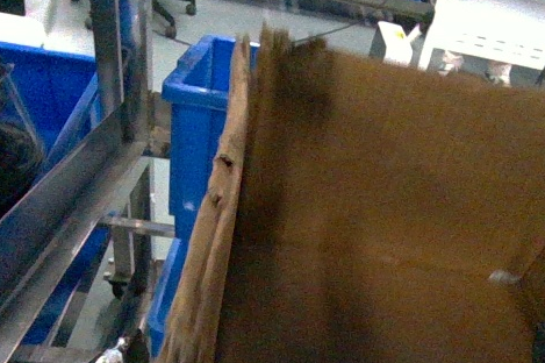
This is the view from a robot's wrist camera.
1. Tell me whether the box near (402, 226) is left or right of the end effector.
Right
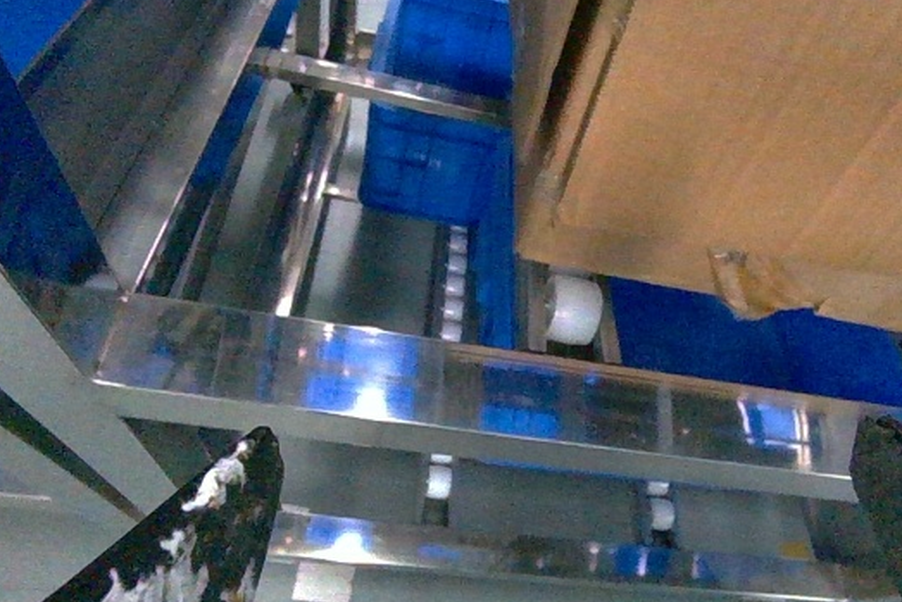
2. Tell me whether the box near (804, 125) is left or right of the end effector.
Right
